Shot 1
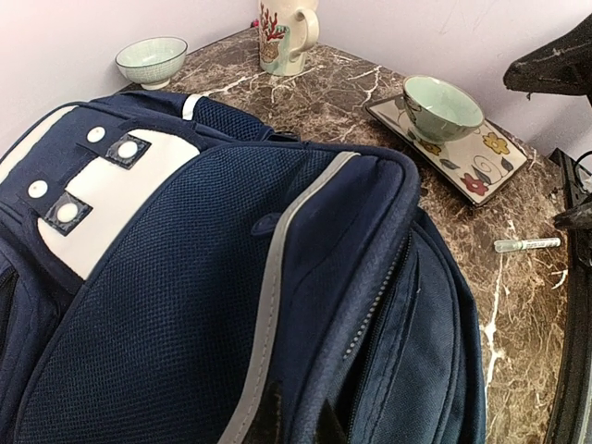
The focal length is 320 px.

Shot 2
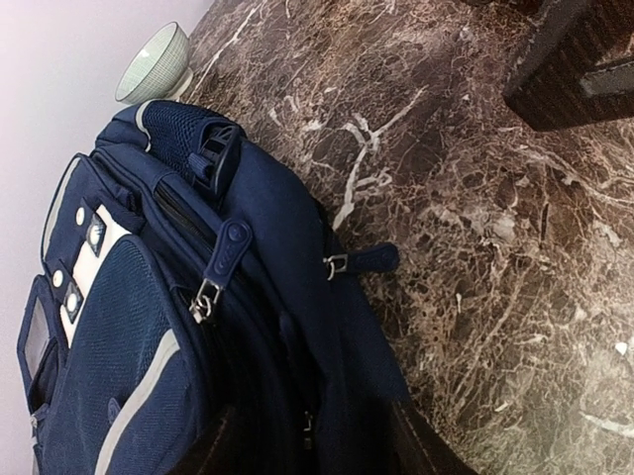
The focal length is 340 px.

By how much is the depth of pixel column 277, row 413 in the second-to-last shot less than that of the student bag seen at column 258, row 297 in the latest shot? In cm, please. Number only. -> 4.8
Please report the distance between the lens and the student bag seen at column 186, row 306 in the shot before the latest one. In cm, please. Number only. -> 13.2
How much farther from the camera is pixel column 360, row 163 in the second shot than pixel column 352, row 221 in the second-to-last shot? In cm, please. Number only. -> 7.4
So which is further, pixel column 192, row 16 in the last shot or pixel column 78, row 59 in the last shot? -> pixel column 192, row 16 in the last shot
